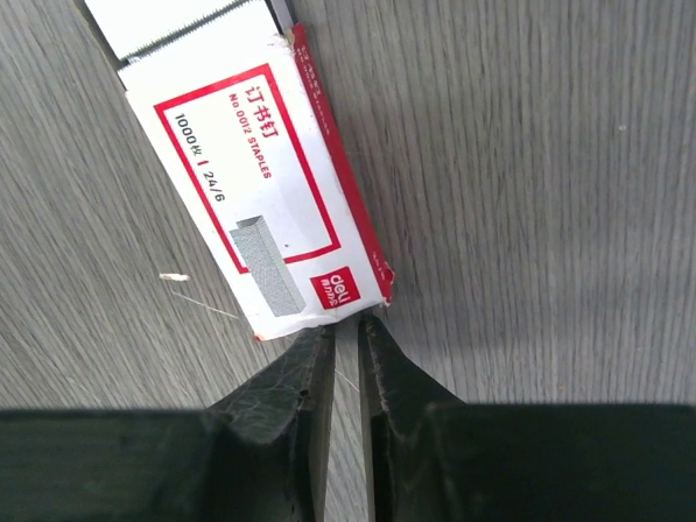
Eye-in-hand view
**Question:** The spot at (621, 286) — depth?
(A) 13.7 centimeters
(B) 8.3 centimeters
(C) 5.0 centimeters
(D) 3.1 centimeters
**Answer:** A

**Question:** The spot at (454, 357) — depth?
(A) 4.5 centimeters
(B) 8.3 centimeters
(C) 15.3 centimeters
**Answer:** C

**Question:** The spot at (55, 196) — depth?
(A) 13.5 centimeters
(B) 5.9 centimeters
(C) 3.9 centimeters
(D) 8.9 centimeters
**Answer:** A

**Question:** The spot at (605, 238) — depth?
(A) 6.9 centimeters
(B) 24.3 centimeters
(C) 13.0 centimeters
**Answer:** C

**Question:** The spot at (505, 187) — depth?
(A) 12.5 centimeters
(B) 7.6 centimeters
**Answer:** A

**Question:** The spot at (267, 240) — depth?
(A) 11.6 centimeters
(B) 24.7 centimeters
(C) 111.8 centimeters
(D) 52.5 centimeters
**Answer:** A

